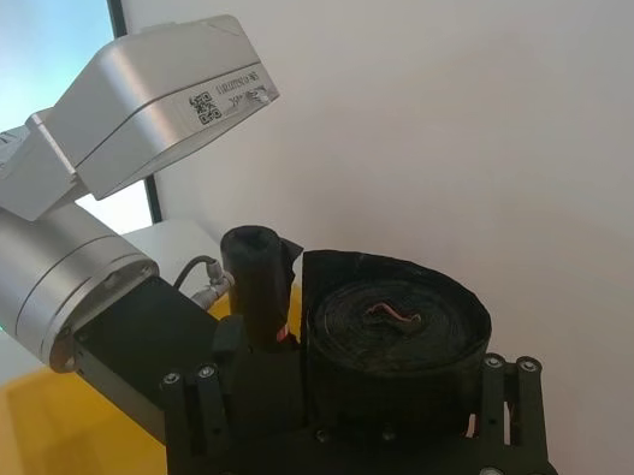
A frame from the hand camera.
> Order the spot at pixel <381, 332> and the spot at pixel <372, 439> by distance to the camera: which is closest?
The spot at pixel <372, 439>.
> Order the spot at pixel <612, 146> and the spot at pixel <236, 262> by distance to the camera: which is closest?
The spot at pixel <612, 146>.
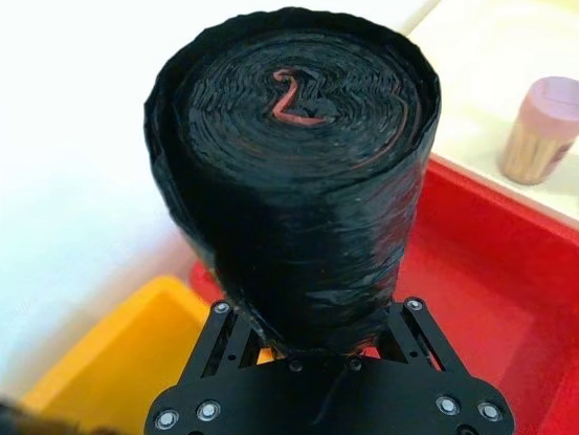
> Order the spot at pixel <480, 5> and the spot at pixel <247, 200> by distance to the camera: which is closest?
The spot at pixel <247, 200>.
> Order the spot at pixel <113, 145> and the spot at pixel <424, 41> by distance to the camera: which is closest?
The spot at pixel <113, 145>.
